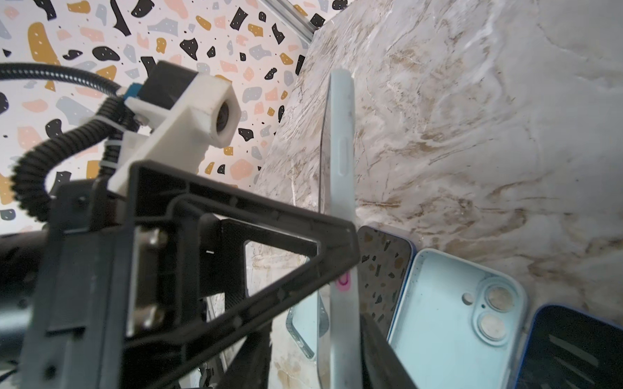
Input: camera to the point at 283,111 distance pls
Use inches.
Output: Around 27 inches.
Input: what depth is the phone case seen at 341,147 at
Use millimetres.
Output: Around 105 millimetres.
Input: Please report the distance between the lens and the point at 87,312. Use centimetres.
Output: Around 6 centimetres.
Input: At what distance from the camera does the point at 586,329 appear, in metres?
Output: Around 0.12 metres.
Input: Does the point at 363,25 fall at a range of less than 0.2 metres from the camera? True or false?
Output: False.
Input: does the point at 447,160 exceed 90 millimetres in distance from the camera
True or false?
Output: True.
